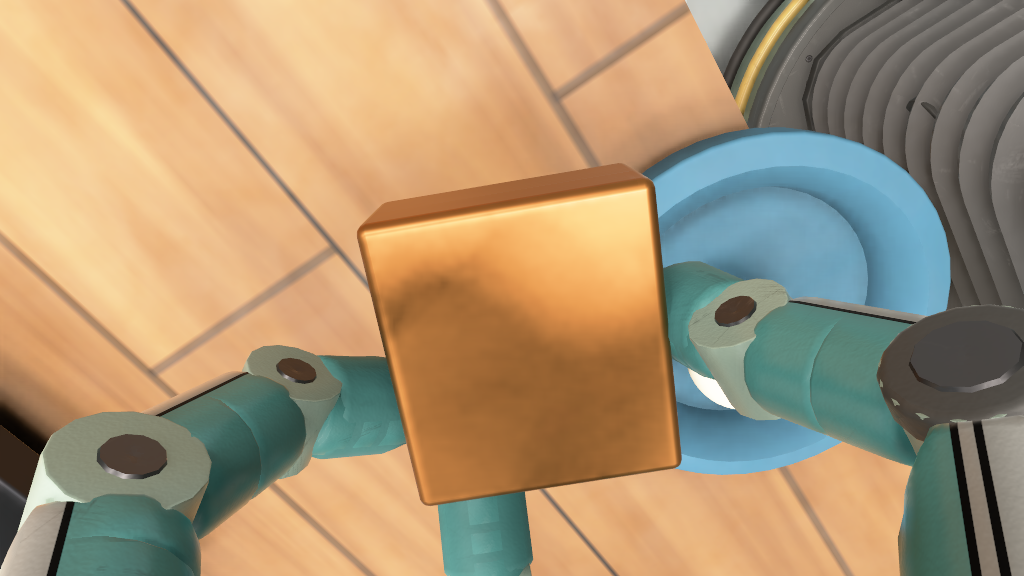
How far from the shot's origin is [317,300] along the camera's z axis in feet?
0.939

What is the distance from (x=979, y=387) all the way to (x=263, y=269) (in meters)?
0.264

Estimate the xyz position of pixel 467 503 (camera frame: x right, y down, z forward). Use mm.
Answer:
(-9, 42, 126)

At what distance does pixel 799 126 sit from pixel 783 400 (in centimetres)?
82.9

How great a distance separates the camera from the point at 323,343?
0.295 meters

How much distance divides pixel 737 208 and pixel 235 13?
210 mm

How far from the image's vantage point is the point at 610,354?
0.113 meters

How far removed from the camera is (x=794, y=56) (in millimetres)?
784

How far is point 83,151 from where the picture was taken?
10.03 inches

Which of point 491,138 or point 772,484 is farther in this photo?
point 772,484

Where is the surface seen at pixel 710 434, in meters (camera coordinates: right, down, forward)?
(0.093, 0.069, 0.304)

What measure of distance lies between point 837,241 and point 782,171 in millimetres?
56

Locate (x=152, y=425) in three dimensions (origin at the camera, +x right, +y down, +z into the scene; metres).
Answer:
(-0.045, 0.017, 0.081)

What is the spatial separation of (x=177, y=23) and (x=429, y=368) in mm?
199

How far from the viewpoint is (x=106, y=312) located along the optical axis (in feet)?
0.932

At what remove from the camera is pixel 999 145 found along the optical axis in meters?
0.499

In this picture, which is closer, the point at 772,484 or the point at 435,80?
the point at 435,80

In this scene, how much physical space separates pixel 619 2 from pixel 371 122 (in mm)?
105

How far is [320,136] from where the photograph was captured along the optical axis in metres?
0.256

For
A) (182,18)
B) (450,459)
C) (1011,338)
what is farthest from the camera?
(182,18)

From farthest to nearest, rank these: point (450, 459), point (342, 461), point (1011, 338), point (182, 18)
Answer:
point (342, 461) > point (182, 18) > point (450, 459) > point (1011, 338)

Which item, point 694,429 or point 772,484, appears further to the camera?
point 772,484

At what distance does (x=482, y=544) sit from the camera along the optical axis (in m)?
0.125
